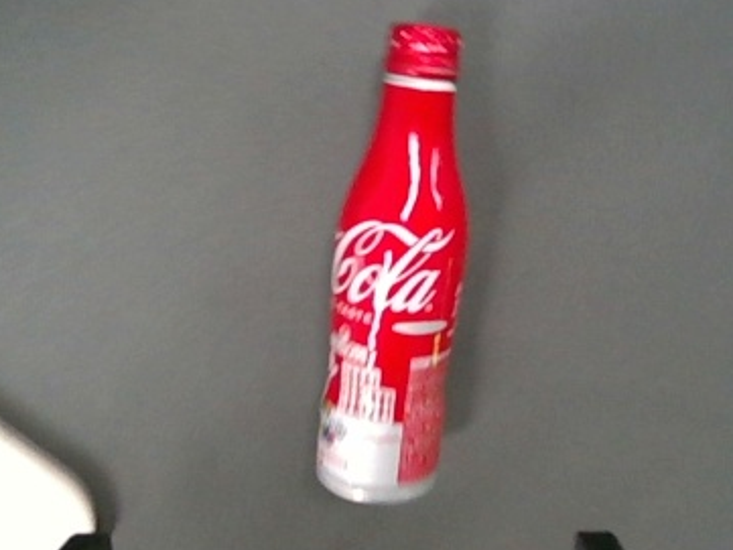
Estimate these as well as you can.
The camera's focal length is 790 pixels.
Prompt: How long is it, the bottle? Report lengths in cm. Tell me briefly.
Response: About 17.6 cm, I think.

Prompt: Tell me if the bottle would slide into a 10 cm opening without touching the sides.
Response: yes

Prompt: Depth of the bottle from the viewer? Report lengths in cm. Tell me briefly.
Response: Looks like 27.7 cm.

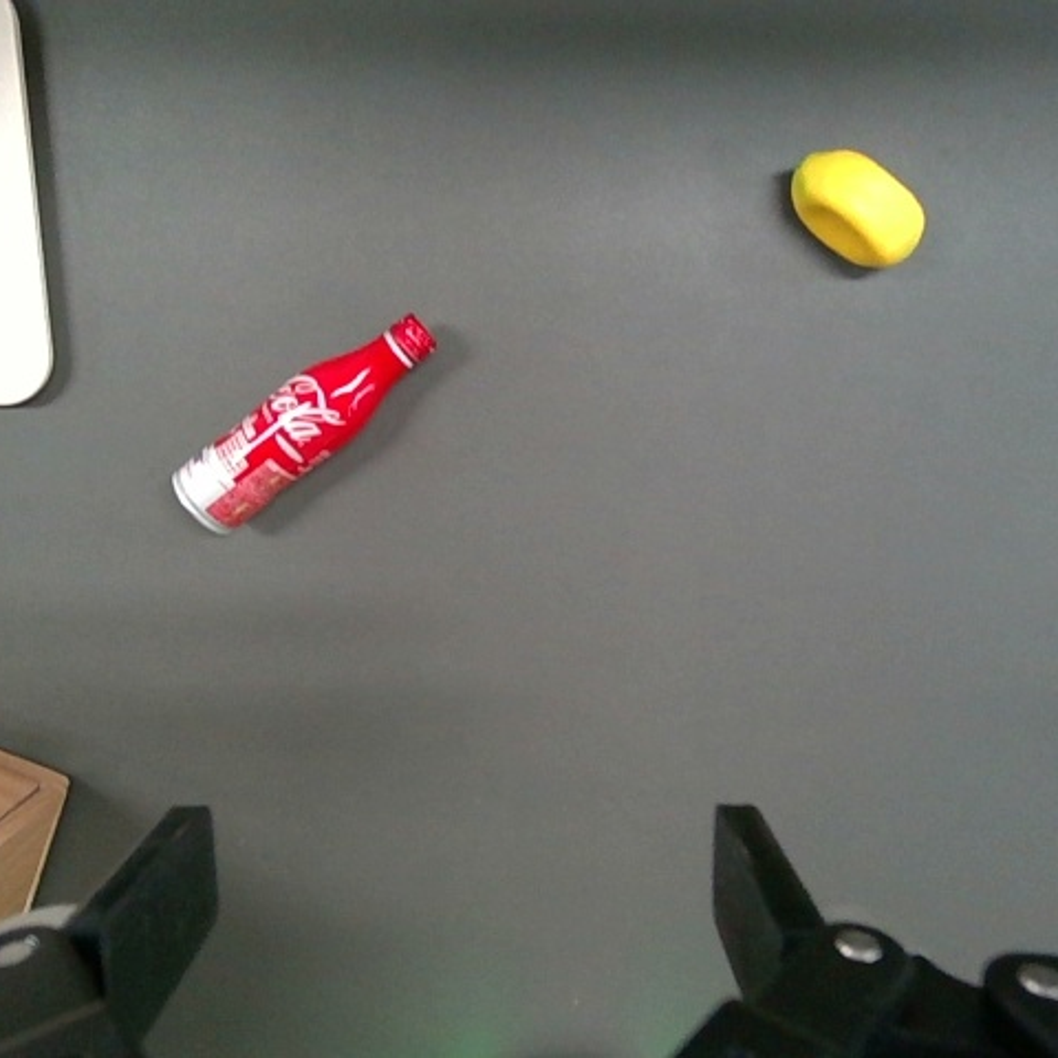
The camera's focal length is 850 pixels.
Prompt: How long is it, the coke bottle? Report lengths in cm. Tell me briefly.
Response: About 18.5 cm, I think.

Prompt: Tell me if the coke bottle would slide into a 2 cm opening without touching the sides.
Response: no

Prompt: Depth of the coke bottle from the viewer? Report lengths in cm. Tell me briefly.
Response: Looks like 51.2 cm.

